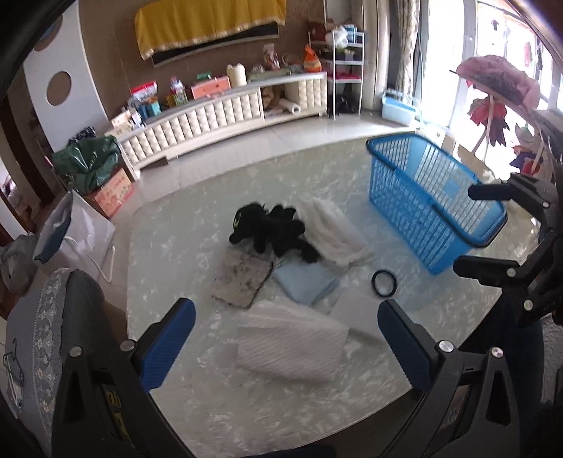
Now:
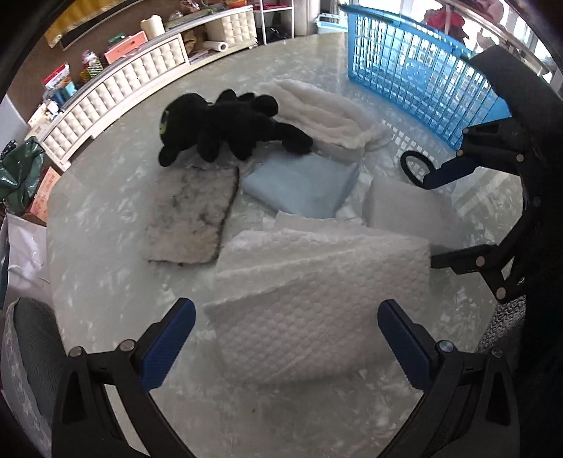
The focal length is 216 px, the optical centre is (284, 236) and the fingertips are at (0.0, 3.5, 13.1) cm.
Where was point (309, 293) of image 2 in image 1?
[282, 334]
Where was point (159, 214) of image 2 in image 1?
[224, 273]
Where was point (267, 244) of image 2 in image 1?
[271, 308]
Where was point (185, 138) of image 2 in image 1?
[247, 234]
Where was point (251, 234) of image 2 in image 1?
[266, 302]
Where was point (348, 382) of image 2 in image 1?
[291, 386]
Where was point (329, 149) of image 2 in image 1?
[328, 262]
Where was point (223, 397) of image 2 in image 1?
[227, 374]
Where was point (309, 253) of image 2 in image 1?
[288, 317]
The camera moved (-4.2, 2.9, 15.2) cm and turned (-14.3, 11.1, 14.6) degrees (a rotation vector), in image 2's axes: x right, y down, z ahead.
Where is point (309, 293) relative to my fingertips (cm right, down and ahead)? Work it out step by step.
Same point in image 1: (282, 334)
Lens distortion: small
With the camera's turn undone = (282, 334) rotated by (14.3, -11.1, -14.6) degrees = (258, 278)
Shift in x = 258 - 309 = -51 px
Pixels from centre = 258 - 284 = -26 px
Depth = (focal length * move right - pixels from centre * move ahead) / shift = (216 * (-4.2) - (-26) * 15.2) / (-51) = (-907.2 - (-395.2)) / (-51) = -512 / (-51) = 10.0 cm
Right of the camera = (x - centre x) * depth / focal length = (309 - 284) * 10.0 / 216 = 1.2 cm
Down from the camera = (y - centre y) * depth / focal length = (293 - 236) * 10.0 / 216 = 2.6 cm
From the fingertips = (right, down, depth) - fingertips = (1.2, 2.6, 10.0) - (0.0, 3.5, 13.1) = (1.2, -0.9, -3.1) cm
Between the fingers? maybe
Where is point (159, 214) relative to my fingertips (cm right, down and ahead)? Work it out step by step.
Same point in image 1: (224, 273)
Lens distortion: too large to triangulate
Estimated depth ~ 16.8 cm
Right of the camera ~ -11.1 cm
Down from the camera ~ -1.9 cm
From the fingertips = (right, down, depth) - fingertips = (-11.1, -1.9, 16.8) - (0.0, 3.5, 13.1) = (-11.1, -5.4, 3.7) cm
Between the fingers? no
